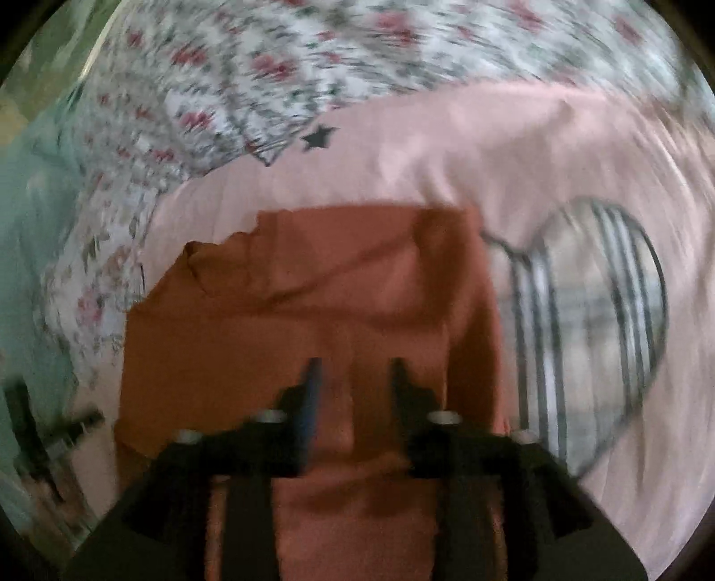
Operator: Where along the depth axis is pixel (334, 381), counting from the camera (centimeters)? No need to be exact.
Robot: Approximately 17 centimeters.
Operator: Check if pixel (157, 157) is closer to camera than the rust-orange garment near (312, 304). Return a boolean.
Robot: False
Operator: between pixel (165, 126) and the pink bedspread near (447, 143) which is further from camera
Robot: Pixel (165, 126) lies farther out.
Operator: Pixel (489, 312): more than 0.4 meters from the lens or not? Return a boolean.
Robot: False
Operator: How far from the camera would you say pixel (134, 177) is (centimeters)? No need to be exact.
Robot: About 38 centimeters.
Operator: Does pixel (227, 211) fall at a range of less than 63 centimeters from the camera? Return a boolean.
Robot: True
